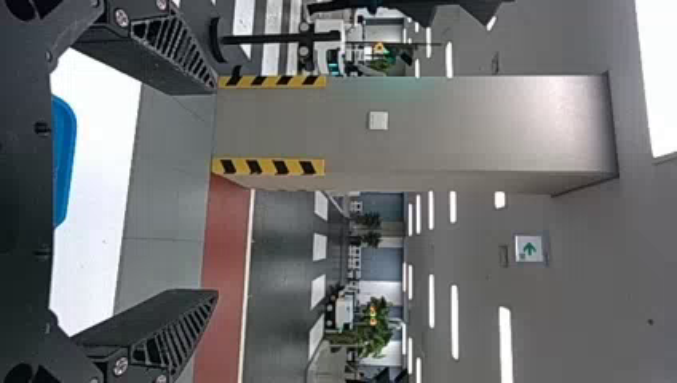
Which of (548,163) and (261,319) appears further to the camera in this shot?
(261,319)

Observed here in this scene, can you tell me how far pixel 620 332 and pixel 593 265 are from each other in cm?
44.6

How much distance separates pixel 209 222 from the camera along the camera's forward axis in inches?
98.51

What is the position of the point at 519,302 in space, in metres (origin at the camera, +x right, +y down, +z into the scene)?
(1.823, 1.169, 3.576)

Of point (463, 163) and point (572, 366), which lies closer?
point (463, 163)

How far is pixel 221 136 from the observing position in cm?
244.8

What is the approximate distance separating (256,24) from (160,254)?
2400mm

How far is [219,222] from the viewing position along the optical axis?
265.9 cm

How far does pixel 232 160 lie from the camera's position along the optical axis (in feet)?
7.920

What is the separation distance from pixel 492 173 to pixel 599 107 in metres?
0.813

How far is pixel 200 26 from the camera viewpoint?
7.435 ft

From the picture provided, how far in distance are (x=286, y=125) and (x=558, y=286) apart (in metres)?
2.538

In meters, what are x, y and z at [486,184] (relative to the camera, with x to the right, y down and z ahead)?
(1.088, -0.043, 2.649)

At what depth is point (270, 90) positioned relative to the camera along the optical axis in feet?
8.160

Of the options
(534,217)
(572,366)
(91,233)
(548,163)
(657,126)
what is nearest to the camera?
(91,233)

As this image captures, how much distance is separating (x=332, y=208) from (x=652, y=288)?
8.097m

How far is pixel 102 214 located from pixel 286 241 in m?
4.333

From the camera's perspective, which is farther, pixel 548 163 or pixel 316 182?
pixel 316 182

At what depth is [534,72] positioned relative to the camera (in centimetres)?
336.3

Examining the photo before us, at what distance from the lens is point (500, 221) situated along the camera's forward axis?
13.689 feet

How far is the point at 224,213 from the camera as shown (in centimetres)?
274.2

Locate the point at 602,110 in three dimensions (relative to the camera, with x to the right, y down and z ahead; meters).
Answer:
(1.694, -0.519, 2.249)

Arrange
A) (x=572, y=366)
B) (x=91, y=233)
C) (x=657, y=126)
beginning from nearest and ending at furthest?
(x=91, y=233)
(x=657, y=126)
(x=572, y=366)
